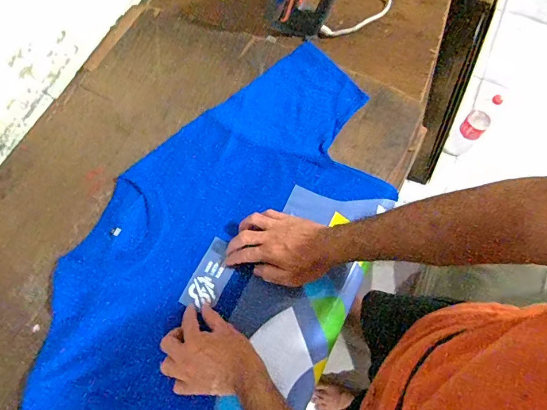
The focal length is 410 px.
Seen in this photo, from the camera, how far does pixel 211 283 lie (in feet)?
2.013

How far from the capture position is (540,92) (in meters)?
1.777

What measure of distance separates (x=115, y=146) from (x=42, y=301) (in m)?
0.276

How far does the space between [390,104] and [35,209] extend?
626 millimetres

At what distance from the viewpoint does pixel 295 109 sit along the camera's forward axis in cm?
71.9

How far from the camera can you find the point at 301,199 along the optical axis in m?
0.651

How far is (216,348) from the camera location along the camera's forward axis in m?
0.504

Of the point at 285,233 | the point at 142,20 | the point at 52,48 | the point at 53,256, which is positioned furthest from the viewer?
the point at 142,20

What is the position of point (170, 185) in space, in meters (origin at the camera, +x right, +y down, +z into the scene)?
(-0.170, -0.033, 0.671)

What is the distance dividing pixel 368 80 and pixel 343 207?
9.80 inches

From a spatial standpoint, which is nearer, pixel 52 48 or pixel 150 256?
pixel 150 256

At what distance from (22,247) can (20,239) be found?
0.014m

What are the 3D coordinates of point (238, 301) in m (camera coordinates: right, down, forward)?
(-0.052, 0.145, 0.611)

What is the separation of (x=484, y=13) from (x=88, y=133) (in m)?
0.831

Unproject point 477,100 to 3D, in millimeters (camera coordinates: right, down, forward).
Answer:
(880, -449, 1749)

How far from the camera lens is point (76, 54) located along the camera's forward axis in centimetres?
78.3

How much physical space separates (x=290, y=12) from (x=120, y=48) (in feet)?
1.086

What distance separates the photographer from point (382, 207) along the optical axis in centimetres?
65.0

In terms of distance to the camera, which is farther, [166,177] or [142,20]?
[142,20]

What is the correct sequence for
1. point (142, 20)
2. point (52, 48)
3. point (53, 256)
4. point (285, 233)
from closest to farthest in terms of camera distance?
1. point (285, 233)
2. point (53, 256)
3. point (52, 48)
4. point (142, 20)

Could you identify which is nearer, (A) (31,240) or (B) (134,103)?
(A) (31,240)

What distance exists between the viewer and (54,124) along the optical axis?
28.74 inches

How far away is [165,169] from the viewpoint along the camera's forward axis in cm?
68.0
